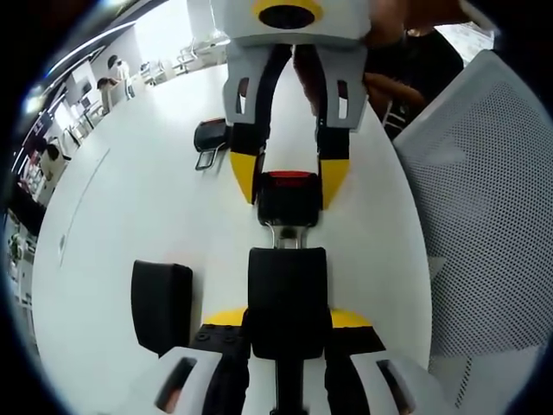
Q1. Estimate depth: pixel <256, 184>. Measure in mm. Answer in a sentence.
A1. Relative to the camera, pixel <256, 184> sits at a depth of 143 mm.

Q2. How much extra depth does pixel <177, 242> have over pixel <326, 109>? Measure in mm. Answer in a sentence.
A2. The depth offset of pixel <177, 242> relative to pixel <326, 109> is 34 mm.

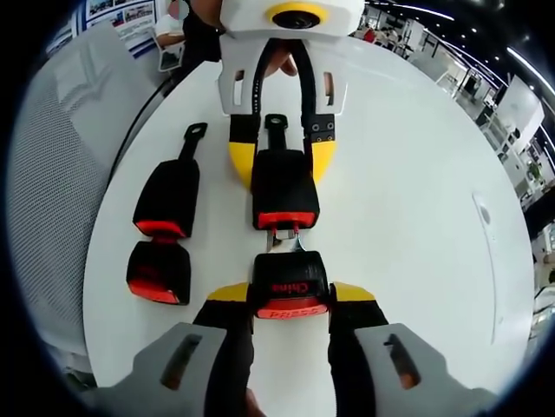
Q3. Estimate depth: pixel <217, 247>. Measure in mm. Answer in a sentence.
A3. Relative to the camera, pixel <217, 247> sits at a depth of 140 mm.

